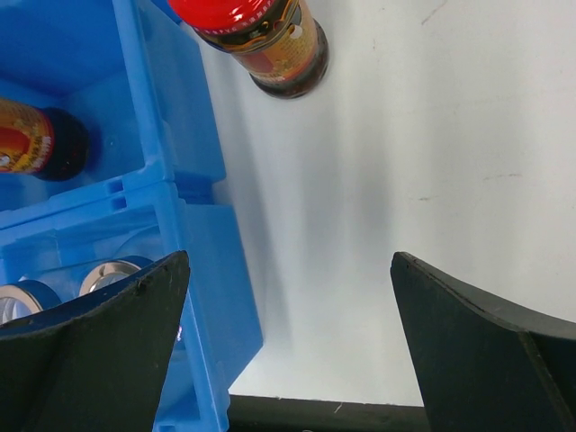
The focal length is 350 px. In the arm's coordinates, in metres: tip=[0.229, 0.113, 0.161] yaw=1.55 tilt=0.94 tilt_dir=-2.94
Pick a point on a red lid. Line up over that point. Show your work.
Red lid: pixel (217, 17)
Where the gripper would land: (345, 241)
Error right in the picture ≈ -0.036 m
Error up in the picture ≈ 0.113 m
Picture right, in the arm's axes = (cos(yaw), sin(yaw)) = (cos(1.55), sin(1.55)) = (0.021, 1.000)
Picture up, in the arm's axes = (-sin(yaw), cos(yaw)) = (-1.000, 0.021)
Move = error right * picture right + error up * picture up = -0.036 * (0.021, 1.000) + 0.113 * (-1.000, 0.021) = (-0.114, -0.034) m
Target = tip + move = (0.229, 0.113) + (-0.114, -0.034) = (0.115, 0.079) m
Distance to move = sqrt((-0.114)^2 + (-0.034)^2) = 0.119 m
Lined up to begin with (within 0.02 m)? 0.119 >= 0.02, so no
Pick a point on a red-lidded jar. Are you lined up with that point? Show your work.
Red-lidded jar: pixel (274, 36)
Where the gripper would land: (345, 241)
Error right in the picture ≈ -0.019 m
Error up in the picture ≈ 0.118 m
Picture right, in the arm's axes = (cos(yaw), sin(yaw)) = (cos(1.55), sin(1.55)) = (0.021, 1.000)
Picture up, in the arm's axes = (-sin(yaw), cos(yaw)) = (-1.000, 0.021)
Move = error right * picture right + error up * picture up = -0.019 * (0.021, 1.000) + 0.118 * (-1.000, 0.021) = (-0.118, -0.017) m
Target = tip + move = (0.229, 0.113) + (-0.118, -0.017) = (0.111, 0.096) m
Distance to move = sqrt((-0.118)^2 + (-0.017)^2) = 0.119 m
Lined up (within 0.02 m)? 0.119 >= 0.02, so no
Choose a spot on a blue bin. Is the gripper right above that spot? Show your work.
Blue bin: pixel (111, 62)
Where the gripper would land: (345, 241)
Error right in the picture ≈ -0.206 m
Error up in the picture ≈ 0.164 m
Picture right, in the arm's axes = (cos(yaw), sin(yaw)) = (cos(1.55), sin(1.55)) = (0.021, 1.000)
Picture up, in the arm's axes = (-sin(yaw), cos(yaw)) = (-1.000, 0.021)
Move = error right * picture right + error up * picture up = -0.206 * (0.021, 1.000) + 0.164 * (-1.000, 0.021) = (-0.168, -0.203) m
Target = tip + move = (0.229, 0.113) + (-0.168, -0.203) = (0.061, -0.090) m
Distance to move = sqrt((-0.168)^2 + (-0.203)^2) = 0.264 m
Lined up (within 0.02 m)? 0.264 >= 0.02, so no
